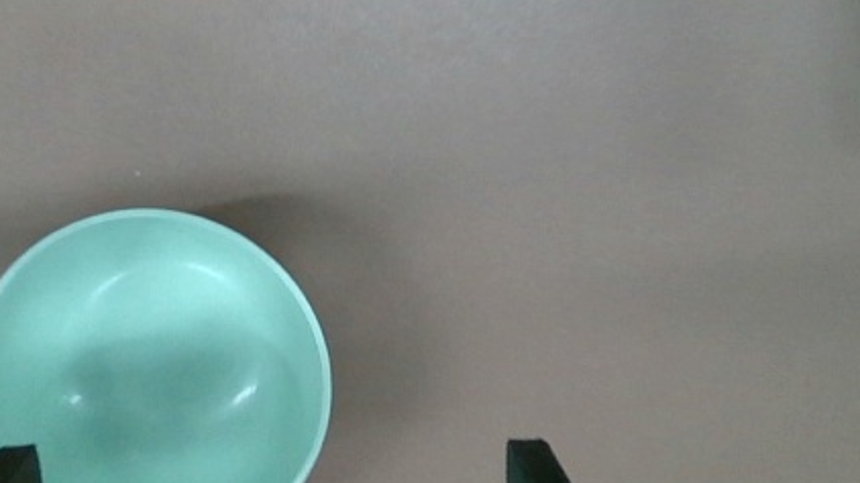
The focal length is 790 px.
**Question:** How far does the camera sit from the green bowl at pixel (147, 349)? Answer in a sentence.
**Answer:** The distance from the camera to the green bowl at pixel (147, 349) is 324 mm.

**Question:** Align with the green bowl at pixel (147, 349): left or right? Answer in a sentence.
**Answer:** In the photo, the green bowl at pixel (147, 349) is found to the left of the gripper.

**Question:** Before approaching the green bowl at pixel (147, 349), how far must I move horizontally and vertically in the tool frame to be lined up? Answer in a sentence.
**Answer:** The in-plane displacement from the gripper axis to the green bowl at pixel (147, 349) amounts to 61 mm to the left and 32 mm down.

